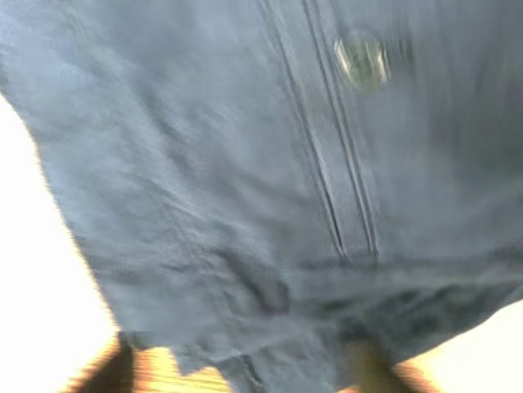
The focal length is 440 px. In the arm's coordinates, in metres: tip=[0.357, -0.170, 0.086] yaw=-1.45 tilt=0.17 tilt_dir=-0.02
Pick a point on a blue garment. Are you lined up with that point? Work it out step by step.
Blue garment: at (286, 198)
Going straight down, the gripper lands at: (242, 210)
Error right in the picture ~ 0.019 m
Error up in the picture ~ 0.006 m
Picture right, in the arm's axes = (cos(yaw), sin(yaw)) = (cos(-1.45), sin(-1.45)) = (0.121, -0.993)
Picture up, in the arm's axes = (-sin(yaw), cos(yaw)) = (0.993, 0.121)
Move = error right * picture right + error up * picture up = 0.019 * (0.121, -0.993) + 0.006 * (0.993, 0.121) = (0.008, -0.018) m
Target = tip + move = (0.357, -0.170) + (0.008, -0.018) = (0.365, -0.188) m
Length of the move = sqrt(0.008**2 + (-0.018)**2) = 0.01970 m
Lined up (within 0.02 m)? 0.01970 < 0.02, so yes
